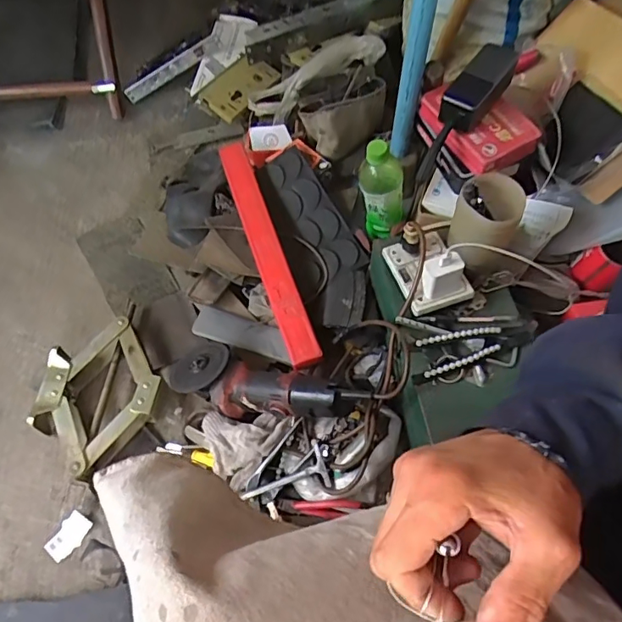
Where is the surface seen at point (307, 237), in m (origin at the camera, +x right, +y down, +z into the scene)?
(-0.006, -0.115, 0.804)

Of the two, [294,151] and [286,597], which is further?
[294,151]

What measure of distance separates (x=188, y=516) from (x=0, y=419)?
1.697 feet

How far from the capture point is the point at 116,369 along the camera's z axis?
76.9cm

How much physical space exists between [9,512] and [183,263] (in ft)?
1.418

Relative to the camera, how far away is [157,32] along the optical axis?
39.43 inches

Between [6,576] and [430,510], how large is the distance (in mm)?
647

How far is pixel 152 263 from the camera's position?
0.864 meters

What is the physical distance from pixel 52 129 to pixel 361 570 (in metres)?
0.962

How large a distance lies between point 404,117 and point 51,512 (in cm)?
71.6

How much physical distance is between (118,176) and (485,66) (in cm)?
63.2

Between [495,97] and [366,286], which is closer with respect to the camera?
[495,97]

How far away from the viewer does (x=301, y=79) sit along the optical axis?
806 mm

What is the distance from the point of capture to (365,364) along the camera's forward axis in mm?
737

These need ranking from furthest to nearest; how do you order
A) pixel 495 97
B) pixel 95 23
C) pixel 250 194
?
1. pixel 95 23
2. pixel 250 194
3. pixel 495 97

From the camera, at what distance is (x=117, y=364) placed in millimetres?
768

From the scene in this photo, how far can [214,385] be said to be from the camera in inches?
27.98

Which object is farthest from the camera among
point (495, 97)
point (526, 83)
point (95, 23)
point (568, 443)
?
point (95, 23)

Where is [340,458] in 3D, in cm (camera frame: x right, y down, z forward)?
(3.9, 19.7, 68.4)

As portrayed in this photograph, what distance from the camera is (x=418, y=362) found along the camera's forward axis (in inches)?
24.84

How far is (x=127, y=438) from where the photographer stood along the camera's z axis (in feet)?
2.398

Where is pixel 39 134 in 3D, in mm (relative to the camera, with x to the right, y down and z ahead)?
(-502, -327, 949)

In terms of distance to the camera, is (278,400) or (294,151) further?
(294,151)
